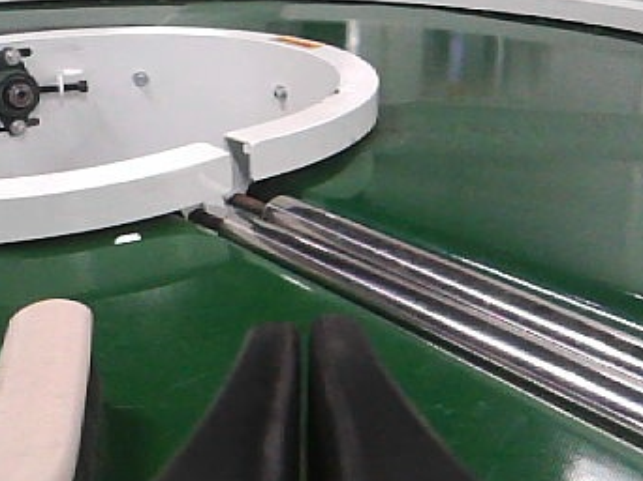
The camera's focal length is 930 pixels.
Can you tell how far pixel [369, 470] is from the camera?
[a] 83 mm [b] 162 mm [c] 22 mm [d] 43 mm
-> [a] 83 mm
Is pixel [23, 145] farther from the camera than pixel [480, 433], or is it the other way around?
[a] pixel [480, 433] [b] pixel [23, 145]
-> [b] pixel [23, 145]
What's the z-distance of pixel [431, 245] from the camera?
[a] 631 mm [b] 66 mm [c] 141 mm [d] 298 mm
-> [a] 631 mm
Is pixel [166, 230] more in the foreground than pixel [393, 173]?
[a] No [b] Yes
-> [b] Yes
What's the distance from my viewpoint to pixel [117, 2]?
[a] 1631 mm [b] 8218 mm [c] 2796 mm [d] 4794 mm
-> [a] 1631 mm
